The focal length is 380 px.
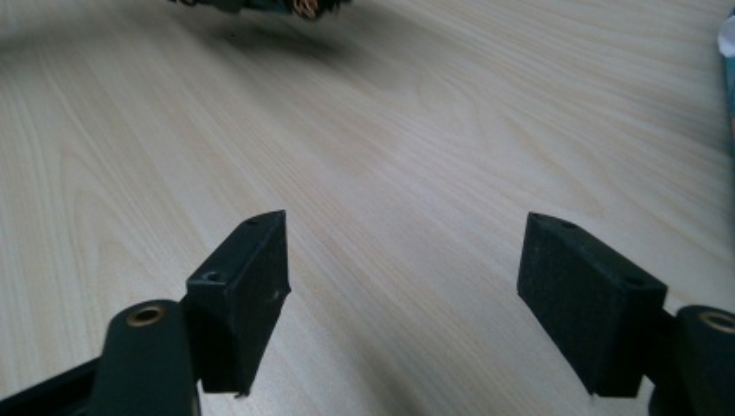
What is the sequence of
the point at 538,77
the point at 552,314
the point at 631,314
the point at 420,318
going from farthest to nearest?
the point at 538,77, the point at 420,318, the point at 552,314, the point at 631,314

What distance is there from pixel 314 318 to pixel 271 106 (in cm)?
13.0

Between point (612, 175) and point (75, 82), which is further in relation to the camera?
point (75, 82)

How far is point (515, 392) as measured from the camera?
12.0 centimetres

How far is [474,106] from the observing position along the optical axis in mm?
197

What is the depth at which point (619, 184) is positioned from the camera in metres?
0.159

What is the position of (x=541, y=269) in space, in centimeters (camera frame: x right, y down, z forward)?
(4.2, 1.5, 9.0)

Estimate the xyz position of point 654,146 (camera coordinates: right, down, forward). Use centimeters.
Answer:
(13.0, -2.8, 16.8)

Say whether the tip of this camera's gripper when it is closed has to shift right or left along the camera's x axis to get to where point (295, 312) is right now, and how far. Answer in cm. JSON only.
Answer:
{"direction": "left", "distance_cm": 3.6}

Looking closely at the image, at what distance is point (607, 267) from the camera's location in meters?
0.070

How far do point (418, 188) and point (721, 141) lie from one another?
13.5 centimetres

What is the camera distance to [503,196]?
163mm

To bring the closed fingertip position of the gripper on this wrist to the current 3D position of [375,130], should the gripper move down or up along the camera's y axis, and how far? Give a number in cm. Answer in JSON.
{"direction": "up", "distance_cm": 4.7}

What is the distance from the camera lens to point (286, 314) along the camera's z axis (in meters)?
0.145

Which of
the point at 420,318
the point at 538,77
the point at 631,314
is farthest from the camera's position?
the point at 538,77

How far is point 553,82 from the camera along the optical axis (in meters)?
0.200

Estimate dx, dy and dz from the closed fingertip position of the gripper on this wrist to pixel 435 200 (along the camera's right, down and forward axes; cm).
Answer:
(2.2, -1.0, 5.4)

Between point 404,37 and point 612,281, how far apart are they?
0.214m

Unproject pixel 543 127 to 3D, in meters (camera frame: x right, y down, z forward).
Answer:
(0.086, -0.039, 0.183)

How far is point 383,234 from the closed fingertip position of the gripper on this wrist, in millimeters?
48

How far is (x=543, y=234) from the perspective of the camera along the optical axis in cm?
8.9

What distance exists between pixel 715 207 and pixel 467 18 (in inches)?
6.80

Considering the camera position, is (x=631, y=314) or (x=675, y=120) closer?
(x=631, y=314)

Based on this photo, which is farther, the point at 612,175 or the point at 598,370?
the point at 612,175

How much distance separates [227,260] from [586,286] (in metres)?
0.070

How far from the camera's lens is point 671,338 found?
0.062 meters

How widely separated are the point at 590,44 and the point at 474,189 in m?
0.127
